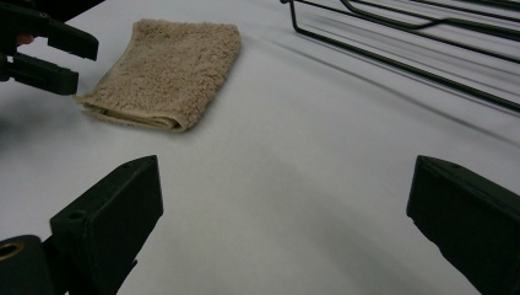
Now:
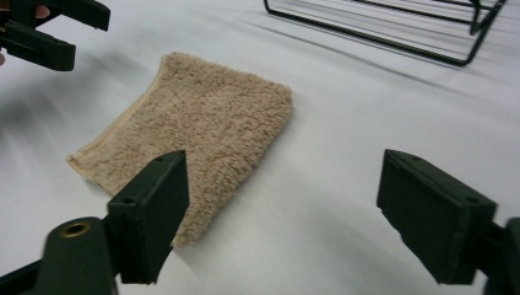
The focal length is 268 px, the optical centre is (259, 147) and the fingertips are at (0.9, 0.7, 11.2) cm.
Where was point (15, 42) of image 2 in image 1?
[23, 73]
